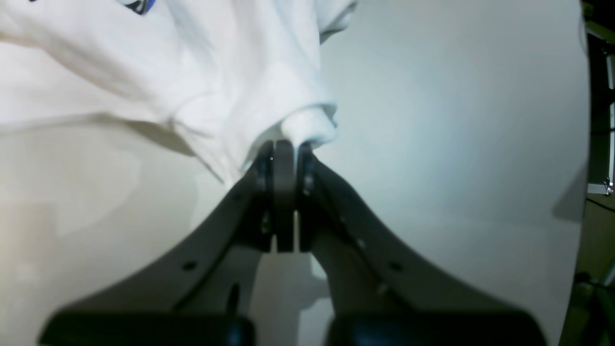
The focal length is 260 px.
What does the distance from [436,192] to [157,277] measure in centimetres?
23.4

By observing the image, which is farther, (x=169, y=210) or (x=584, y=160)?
(x=584, y=160)

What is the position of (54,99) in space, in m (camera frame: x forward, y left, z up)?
(0.155, 0.151, 0.044)

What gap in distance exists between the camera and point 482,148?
243 millimetres

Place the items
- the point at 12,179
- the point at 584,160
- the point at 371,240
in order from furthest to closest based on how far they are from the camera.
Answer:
the point at 584,160, the point at 12,179, the point at 371,240

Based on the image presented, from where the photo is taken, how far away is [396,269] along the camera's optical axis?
0.059 m

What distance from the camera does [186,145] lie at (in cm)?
18.8

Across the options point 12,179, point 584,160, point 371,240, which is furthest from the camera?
point 584,160

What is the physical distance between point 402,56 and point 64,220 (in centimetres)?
28.1

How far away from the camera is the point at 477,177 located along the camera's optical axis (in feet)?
0.801

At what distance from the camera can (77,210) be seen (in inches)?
7.01

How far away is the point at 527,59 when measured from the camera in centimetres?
24.5

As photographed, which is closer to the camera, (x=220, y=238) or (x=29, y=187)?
(x=220, y=238)

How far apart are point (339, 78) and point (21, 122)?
8.37 inches

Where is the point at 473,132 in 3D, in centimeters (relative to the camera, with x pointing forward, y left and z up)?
(24.0, -15.2, 3.7)

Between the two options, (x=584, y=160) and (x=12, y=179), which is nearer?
(x=12, y=179)

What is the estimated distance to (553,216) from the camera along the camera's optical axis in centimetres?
26.6

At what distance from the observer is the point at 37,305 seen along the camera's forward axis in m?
0.177

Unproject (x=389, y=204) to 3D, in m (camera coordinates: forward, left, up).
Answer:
(0.227, -0.070, -0.027)

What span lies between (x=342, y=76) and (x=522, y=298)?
28.8 centimetres

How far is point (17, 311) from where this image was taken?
0.174 m

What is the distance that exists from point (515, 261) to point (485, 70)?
0.188m

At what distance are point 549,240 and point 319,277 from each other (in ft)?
0.804
